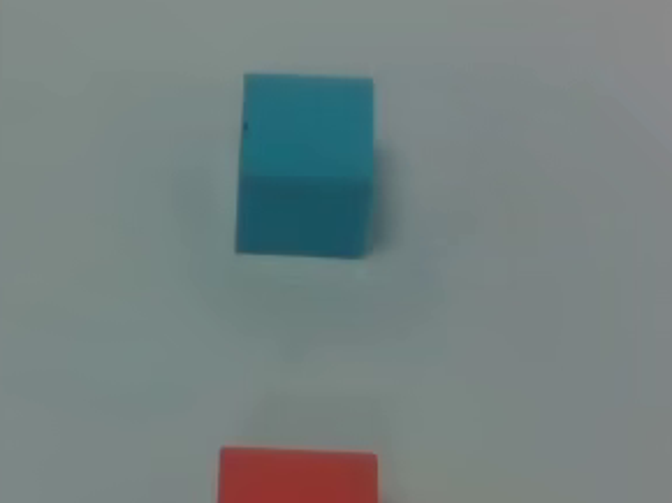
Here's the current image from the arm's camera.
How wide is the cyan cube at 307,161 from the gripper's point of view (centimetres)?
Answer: I'd estimate 3.9 cm.
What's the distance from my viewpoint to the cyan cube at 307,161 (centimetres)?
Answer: Somewhere near 41.5 cm.
